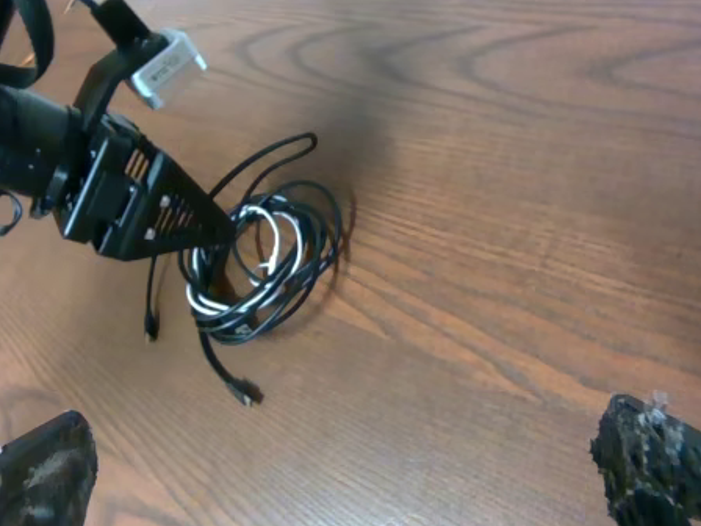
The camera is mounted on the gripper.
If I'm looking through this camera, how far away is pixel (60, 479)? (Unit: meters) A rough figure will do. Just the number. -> 0.09
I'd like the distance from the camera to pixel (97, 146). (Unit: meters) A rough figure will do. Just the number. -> 0.27
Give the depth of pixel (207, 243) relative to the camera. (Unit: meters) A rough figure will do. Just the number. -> 0.33
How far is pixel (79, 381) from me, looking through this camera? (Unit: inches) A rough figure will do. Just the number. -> 19
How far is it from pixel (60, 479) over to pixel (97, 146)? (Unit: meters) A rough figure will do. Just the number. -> 0.22
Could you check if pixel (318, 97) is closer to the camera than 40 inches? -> yes
